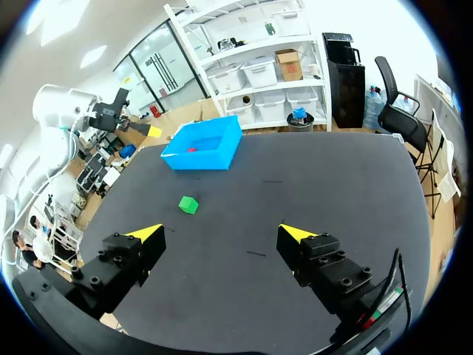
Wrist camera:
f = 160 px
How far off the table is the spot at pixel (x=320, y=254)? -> It's 18.0 centimetres up.
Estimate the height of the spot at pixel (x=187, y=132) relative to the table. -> Its height is 4.9 centimetres.
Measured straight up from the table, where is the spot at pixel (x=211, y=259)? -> It's 0.0 centimetres up.
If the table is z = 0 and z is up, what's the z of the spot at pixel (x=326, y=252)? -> It's 17.8 centimetres up.
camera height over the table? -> The camera is at 27.5 centimetres.
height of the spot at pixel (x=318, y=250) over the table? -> It's 18.2 centimetres up.
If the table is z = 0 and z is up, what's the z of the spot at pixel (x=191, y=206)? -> Its height is 2.0 centimetres.
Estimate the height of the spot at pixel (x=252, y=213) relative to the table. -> It's 0.0 centimetres up.
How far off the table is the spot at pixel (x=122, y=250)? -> It's 22.7 centimetres up.
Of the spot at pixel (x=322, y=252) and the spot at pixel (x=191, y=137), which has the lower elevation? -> The spot at pixel (x=191, y=137) is lower.
